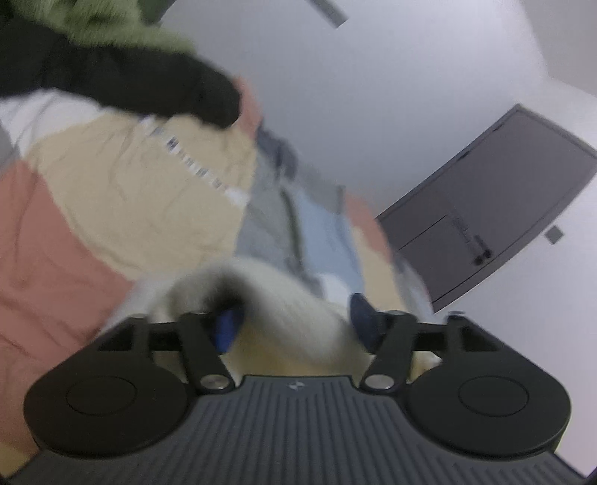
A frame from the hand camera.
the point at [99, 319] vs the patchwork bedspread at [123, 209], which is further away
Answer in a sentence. Comparing the point at [99, 319] with the patchwork bedspread at [123, 209], the object at greater depth is the patchwork bedspread at [123, 209].
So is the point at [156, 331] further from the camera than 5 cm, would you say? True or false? True.
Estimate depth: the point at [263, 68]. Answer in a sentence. The range from the camera to the point at [263, 68] is 136.7 cm.
